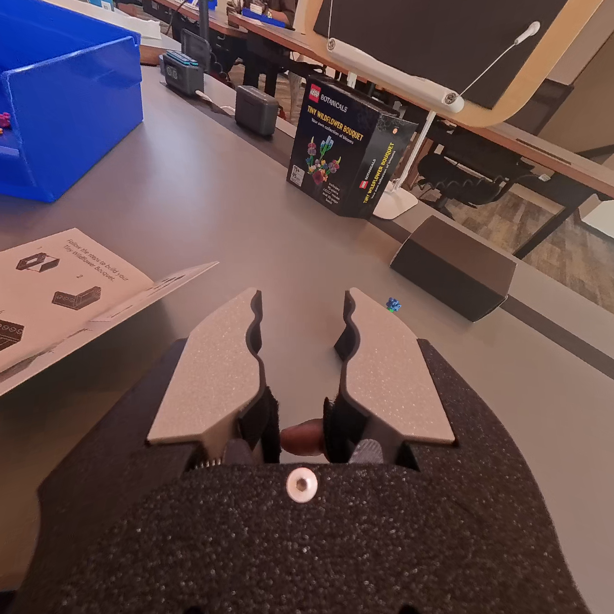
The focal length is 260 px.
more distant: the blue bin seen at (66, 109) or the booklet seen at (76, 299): the blue bin
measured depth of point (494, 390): 24.7 centimeters
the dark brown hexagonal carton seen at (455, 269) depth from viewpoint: 28.6 centimeters
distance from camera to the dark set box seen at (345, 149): 33.4 centimeters
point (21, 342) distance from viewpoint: 16.3 centimeters
